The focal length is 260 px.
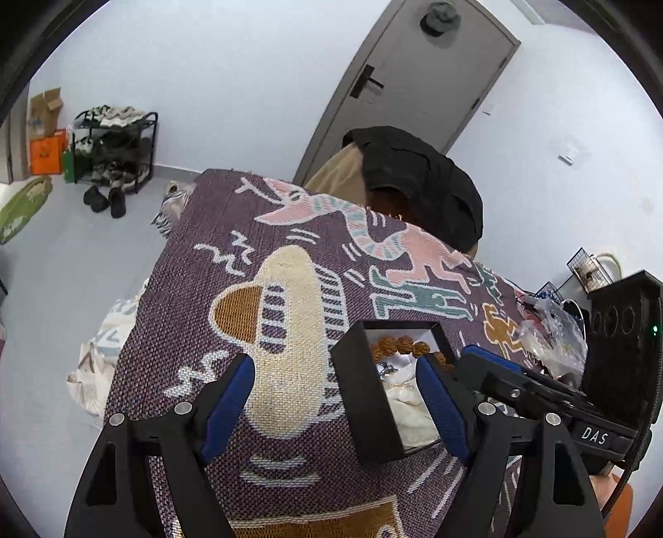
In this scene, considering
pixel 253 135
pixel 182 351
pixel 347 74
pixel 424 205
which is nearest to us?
pixel 182 351

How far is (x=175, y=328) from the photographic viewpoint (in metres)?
0.177

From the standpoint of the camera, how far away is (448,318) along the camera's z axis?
0.371 m

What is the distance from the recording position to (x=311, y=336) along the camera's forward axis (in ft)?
0.800

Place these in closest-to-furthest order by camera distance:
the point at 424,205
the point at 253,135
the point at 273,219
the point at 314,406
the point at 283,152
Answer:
the point at 314,406 < the point at 273,219 < the point at 424,205 < the point at 253,135 < the point at 283,152

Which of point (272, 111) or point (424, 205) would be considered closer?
point (424, 205)

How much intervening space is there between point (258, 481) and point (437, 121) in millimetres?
1869

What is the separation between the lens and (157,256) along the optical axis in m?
1.019

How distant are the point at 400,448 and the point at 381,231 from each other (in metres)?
0.356

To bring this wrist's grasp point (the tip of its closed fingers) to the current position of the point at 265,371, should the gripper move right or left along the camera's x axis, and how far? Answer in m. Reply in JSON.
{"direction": "left", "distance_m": 0.057}

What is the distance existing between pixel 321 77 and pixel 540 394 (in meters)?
1.605

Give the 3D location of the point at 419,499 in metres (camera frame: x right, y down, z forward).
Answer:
(0.080, 0.197, 0.166)

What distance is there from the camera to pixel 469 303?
1.426 ft

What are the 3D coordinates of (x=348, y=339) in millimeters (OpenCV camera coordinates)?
(13, 44, 213)

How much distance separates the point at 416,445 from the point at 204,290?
8.70 inches

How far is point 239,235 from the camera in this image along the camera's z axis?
0.943 feet

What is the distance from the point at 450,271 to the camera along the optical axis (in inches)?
19.17

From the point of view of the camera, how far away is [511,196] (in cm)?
101.7

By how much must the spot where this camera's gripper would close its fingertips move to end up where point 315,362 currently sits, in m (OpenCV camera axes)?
(-0.016, 0.033, 0.096)

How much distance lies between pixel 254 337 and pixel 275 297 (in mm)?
52

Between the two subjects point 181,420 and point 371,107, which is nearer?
point 181,420

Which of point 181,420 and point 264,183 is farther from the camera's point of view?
point 264,183

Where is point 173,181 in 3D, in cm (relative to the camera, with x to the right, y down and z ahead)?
(-110.9, -73.8, 139.7)

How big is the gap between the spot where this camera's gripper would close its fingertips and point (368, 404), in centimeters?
7.7

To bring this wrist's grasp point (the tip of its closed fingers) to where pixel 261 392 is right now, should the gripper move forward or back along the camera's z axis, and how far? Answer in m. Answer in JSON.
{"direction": "forward", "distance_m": 0.055}

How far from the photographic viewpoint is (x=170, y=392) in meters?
0.146

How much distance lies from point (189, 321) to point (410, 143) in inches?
25.83
